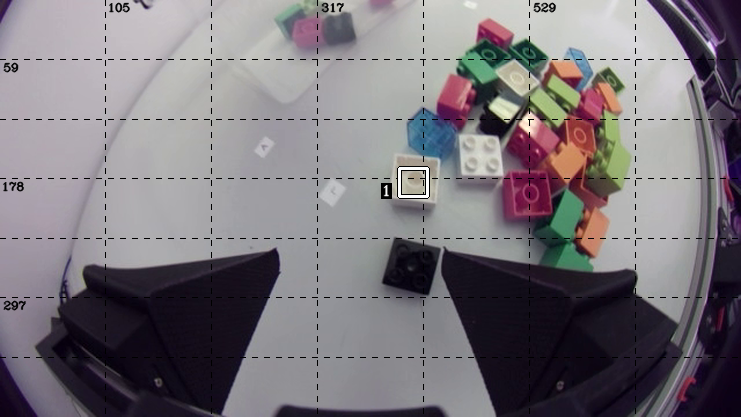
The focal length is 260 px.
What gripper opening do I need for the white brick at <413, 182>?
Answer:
approx. 3.3 cm
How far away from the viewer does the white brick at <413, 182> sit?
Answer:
approx. 18.1 cm
